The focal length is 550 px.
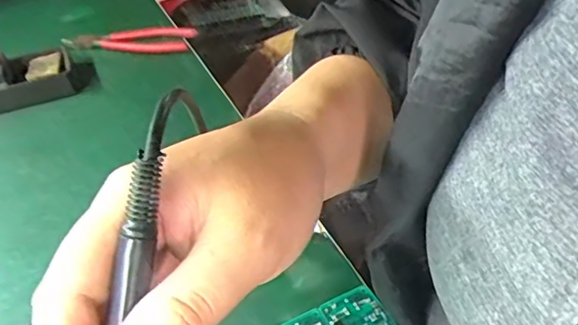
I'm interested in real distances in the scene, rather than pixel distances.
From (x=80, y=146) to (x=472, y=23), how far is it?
371 millimetres

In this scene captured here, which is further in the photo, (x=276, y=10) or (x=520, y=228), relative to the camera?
(x=276, y=10)

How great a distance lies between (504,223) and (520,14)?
3.05 inches

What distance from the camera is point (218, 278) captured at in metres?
0.180

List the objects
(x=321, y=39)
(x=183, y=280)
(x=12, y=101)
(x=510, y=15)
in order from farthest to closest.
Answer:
(x=12, y=101) > (x=321, y=39) > (x=510, y=15) > (x=183, y=280)

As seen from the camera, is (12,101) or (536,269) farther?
(12,101)

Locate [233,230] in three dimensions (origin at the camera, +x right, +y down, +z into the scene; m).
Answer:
(-0.019, 0.024, 0.189)

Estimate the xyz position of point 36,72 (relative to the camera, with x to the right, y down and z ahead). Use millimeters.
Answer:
(-246, -88, 533)

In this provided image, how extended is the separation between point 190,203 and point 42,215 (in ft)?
0.931

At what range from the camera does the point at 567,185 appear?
0.177m

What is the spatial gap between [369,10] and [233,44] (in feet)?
2.616

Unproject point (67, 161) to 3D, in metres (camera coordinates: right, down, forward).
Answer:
(-0.188, -0.001, 0.463)

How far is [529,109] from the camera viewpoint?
0.185 metres

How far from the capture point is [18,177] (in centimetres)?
45.5

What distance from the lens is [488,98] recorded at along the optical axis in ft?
0.745

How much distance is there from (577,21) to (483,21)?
0.125 feet

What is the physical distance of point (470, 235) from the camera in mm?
218

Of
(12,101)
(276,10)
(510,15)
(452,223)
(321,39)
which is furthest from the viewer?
(276,10)

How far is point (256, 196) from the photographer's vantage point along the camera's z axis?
19.6cm

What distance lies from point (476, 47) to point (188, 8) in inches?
38.43

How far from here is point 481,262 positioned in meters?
0.211

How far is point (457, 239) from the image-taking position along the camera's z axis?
0.740 ft

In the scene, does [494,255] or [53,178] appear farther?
[53,178]
